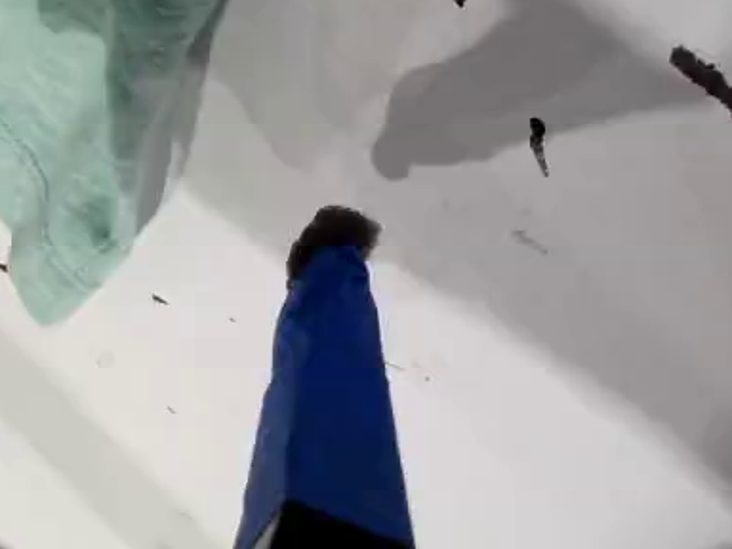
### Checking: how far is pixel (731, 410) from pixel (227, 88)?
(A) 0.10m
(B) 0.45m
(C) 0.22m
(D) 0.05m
A

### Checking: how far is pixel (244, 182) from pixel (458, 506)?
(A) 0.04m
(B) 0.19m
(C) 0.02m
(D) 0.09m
D

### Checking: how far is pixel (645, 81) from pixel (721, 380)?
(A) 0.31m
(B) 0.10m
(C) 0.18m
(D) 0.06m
D

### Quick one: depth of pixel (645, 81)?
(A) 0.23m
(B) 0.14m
B

